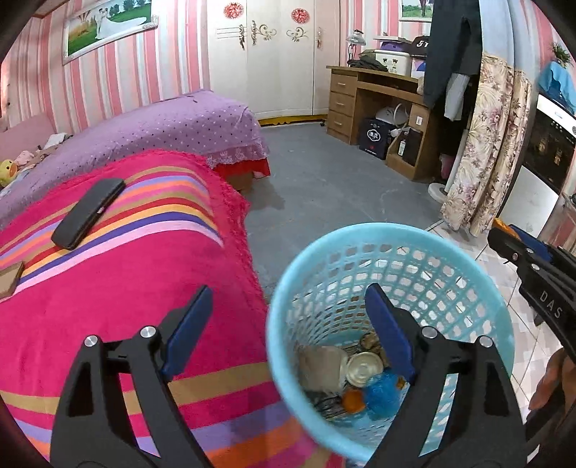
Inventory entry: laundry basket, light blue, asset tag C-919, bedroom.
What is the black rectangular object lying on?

the striped bed cover

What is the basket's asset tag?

The basket's asset tag is C-919.

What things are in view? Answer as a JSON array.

["basket", "bed with striped cover", "bed with purple cover", "wooden desk", "white wardrobe", "curtain", "framed picture", "black gripper"]

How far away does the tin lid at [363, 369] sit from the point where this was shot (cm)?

29.1

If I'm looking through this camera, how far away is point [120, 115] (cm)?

158.5

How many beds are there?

There are two beds.

